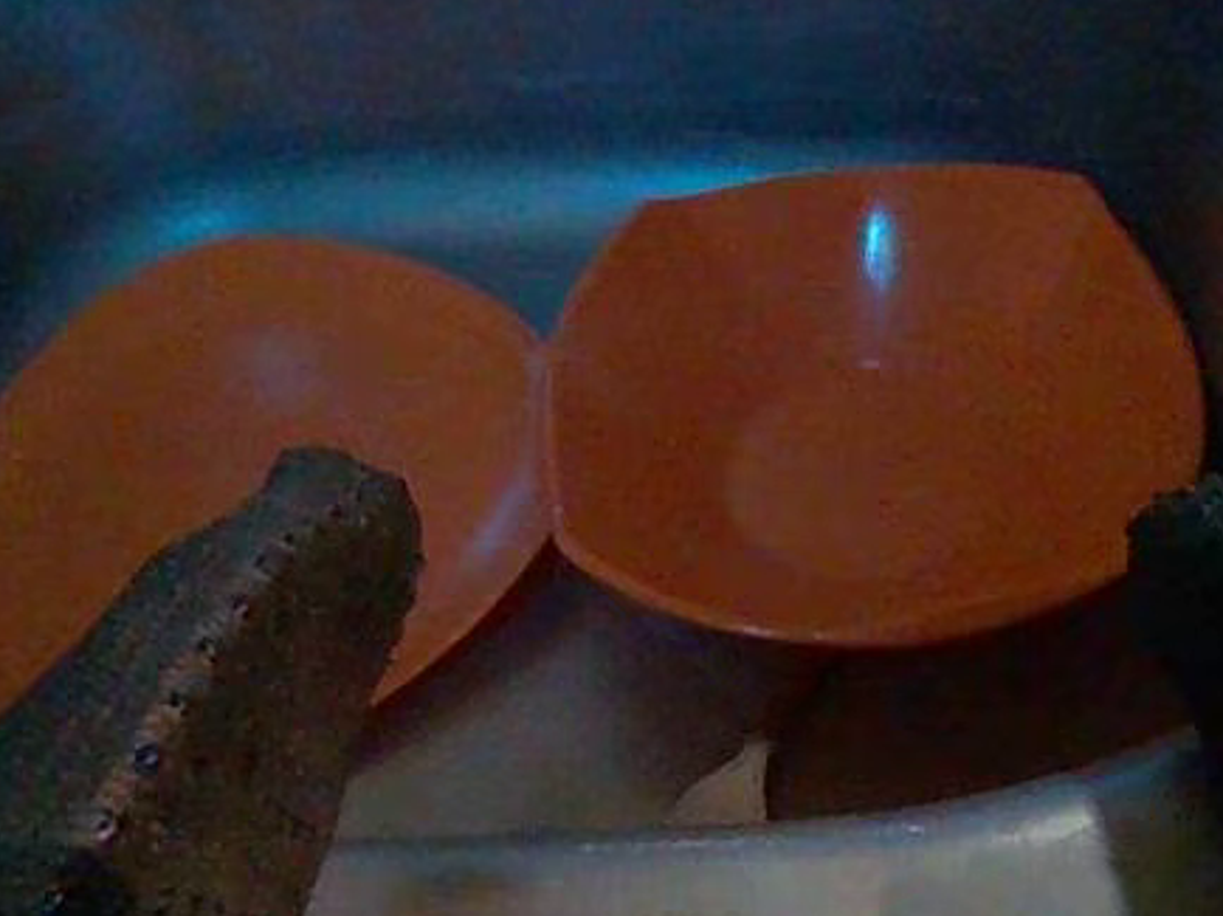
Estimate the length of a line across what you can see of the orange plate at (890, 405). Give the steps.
Actual span ≈ 18.0 cm
Edge pixels: (550, 405), (1201, 405)
Span in the image = 1201 - 550 = 651 px
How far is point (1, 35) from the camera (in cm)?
40.4
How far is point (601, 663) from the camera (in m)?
0.332
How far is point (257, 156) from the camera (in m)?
0.456
